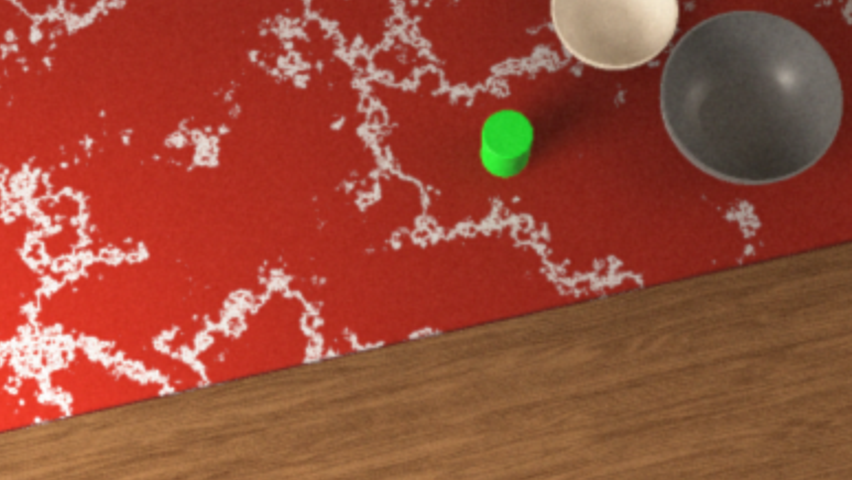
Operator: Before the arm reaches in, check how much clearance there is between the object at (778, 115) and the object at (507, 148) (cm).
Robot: 12.9
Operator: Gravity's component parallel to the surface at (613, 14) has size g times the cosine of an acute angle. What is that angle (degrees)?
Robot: 89
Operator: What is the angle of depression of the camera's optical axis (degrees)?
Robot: 79
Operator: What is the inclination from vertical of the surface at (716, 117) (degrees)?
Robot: 90
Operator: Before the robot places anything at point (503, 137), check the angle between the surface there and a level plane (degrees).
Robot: 0
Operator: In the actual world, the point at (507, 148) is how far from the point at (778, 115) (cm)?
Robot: 29.9
